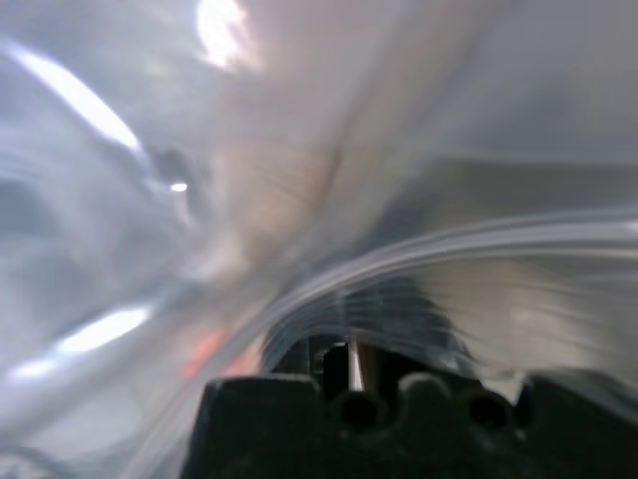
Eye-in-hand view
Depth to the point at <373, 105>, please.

14.6 cm

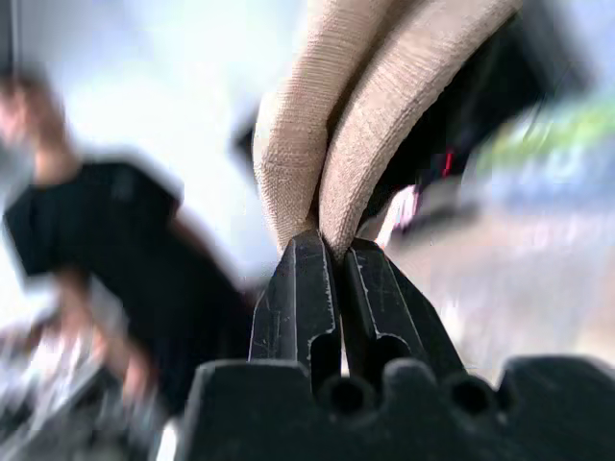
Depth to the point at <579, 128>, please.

49.2 cm

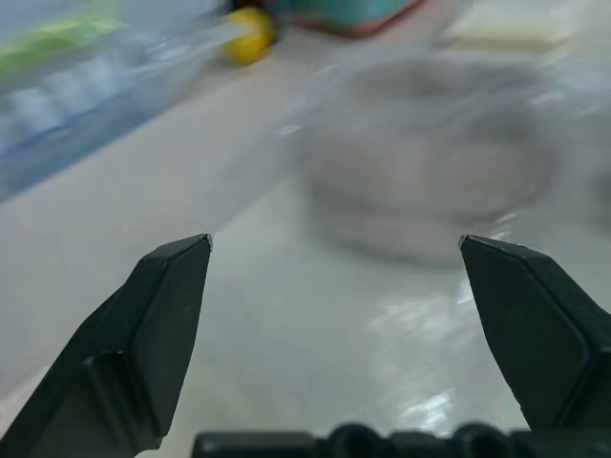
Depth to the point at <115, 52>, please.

40.8 cm

